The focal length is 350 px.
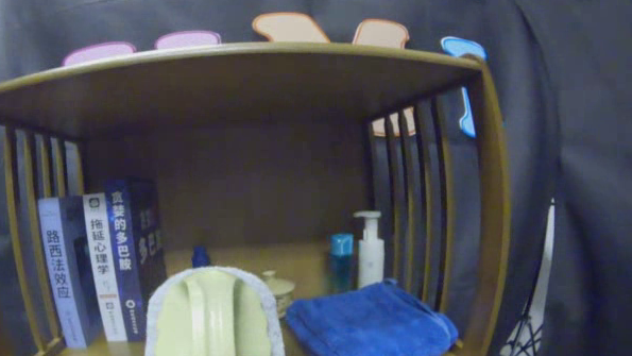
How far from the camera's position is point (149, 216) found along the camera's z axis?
1.605 feet

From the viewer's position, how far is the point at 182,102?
1.403 ft

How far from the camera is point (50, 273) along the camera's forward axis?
331 mm

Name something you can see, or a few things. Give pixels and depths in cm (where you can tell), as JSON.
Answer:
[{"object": "folded blue towel", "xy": [370, 328], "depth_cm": 34.6}, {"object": "brown wooden cabinet", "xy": [491, 197], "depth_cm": 34.8}, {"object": "scrubbing brush", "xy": [211, 334]}, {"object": "small blue bottle", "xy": [342, 260], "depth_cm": 55.8}]

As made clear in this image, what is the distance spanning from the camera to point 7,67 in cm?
50.4

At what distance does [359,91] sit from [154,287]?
443mm

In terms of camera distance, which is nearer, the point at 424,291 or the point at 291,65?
the point at 291,65

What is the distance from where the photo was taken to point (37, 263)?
0.325m

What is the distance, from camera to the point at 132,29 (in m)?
0.599

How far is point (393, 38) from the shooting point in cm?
74.6

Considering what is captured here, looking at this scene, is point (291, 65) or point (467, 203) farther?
point (467, 203)

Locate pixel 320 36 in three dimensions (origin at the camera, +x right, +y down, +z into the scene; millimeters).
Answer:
(30, -349, 699)

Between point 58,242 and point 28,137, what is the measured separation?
0.595ft

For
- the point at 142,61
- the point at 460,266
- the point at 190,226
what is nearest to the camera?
the point at 142,61

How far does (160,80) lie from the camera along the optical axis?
0.331 meters

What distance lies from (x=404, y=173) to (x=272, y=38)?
1.326 ft

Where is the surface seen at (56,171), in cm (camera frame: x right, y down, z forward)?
(-38.2, -2.6, 42.0)

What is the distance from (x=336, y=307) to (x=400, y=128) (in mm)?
333
